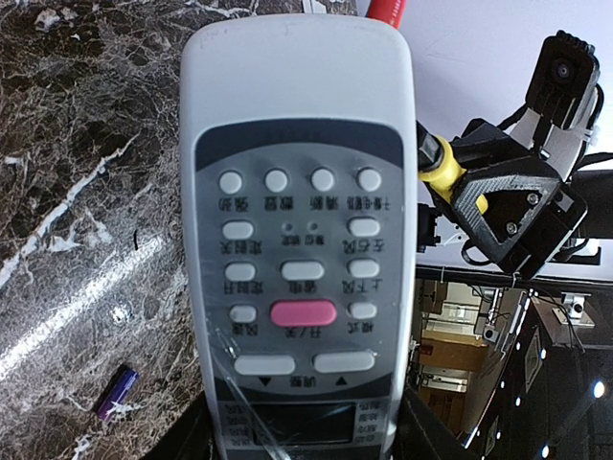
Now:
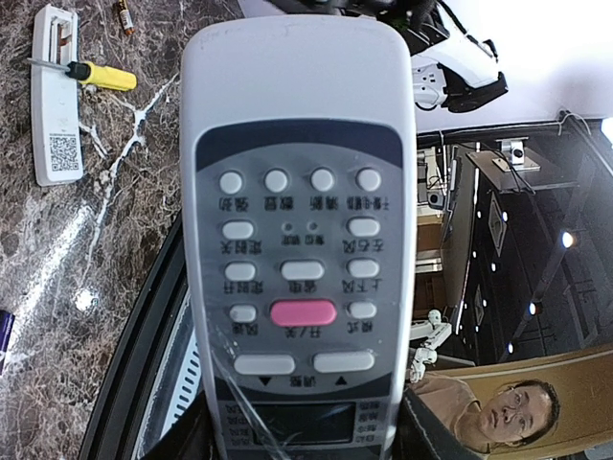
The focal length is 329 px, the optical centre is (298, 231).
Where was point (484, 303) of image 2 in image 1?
[498, 435]
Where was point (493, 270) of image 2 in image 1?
[517, 405]
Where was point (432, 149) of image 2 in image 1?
[501, 288]
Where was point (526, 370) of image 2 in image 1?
out of view
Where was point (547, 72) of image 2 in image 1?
out of view
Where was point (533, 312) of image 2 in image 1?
[544, 456]
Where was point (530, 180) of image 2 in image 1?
[582, 337]
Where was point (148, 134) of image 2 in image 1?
hidden
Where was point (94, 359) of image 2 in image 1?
hidden
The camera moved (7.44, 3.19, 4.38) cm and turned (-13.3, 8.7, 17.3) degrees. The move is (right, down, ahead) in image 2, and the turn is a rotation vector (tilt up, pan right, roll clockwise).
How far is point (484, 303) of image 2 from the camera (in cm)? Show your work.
Same point in image 1: (498, 435)
Lens distortion: too large to triangulate
Estimated depth ≈ 535.3 cm
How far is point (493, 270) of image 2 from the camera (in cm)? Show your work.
Same point in image 1: (517, 405)
Lens distortion: too large to triangulate
Estimated depth ≈ 507.4 cm
